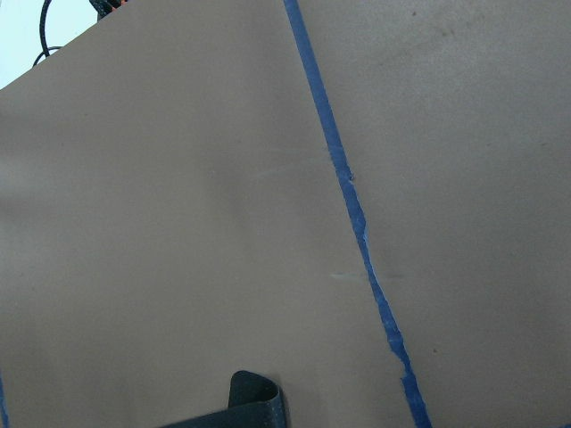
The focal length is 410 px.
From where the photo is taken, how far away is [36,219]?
0.408 metres

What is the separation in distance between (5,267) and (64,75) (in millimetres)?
205

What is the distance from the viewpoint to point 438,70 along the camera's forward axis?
0.265 metres

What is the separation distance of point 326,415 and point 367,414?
0.092 feet

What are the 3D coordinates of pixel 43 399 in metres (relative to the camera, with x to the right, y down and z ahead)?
(-0.233, 0.178, 0.393)

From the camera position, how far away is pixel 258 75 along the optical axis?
0.316 metres

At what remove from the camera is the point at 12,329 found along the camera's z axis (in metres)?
0.414

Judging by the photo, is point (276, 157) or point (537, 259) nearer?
point (537, 259)

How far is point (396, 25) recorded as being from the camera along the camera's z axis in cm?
27.7

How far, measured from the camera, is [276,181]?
0.306 meters

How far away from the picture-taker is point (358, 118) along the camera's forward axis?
0.284 meters

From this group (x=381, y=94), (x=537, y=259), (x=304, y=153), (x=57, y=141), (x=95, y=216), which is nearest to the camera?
(x=537, y=259)

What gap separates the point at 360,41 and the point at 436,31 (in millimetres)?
50

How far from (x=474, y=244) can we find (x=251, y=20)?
0.231 meters

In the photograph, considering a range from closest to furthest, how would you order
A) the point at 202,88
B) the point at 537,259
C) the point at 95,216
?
the point at 537,259 → the point at 202,88 → the point at 95,216

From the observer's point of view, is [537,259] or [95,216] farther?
[95,216]

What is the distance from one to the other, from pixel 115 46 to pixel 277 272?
257 millimetres

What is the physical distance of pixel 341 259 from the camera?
28.4 centimetres

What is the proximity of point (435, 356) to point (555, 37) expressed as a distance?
0.668 feet

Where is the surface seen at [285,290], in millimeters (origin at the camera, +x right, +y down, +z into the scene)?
(-1, 56, 299)

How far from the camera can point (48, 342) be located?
0.393 meters

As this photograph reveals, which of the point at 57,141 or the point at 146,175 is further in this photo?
the point at 57,141

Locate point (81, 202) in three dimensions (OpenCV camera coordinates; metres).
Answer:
(-0.191, -0.009, 0.384)
